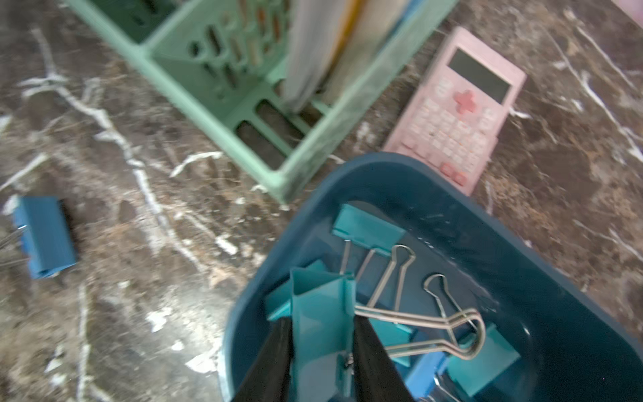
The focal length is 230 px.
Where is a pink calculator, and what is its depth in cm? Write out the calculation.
Pixel: (445, 131)
Edge pixels: (419, 87), (499, 129)
Size in pixels = √((499 - 419)² + (129 - 87)²) = 90 px
Real size ≈ 7.9 cm
Distance = focal length × real size / size in pixels = 230 × 7.9 / 90 = 20.2 cm
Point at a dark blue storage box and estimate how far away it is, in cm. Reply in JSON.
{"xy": [581, 362], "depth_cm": 16.6}
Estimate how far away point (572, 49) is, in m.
0.230
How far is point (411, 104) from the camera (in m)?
0.190
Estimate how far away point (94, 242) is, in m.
0.171
